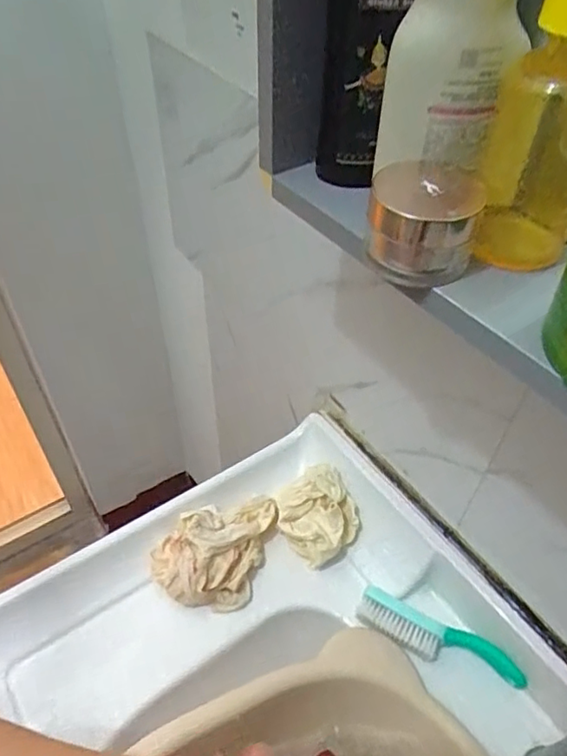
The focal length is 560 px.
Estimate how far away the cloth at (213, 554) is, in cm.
58.4
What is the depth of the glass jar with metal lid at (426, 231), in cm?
31.1
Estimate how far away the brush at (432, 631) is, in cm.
53.9
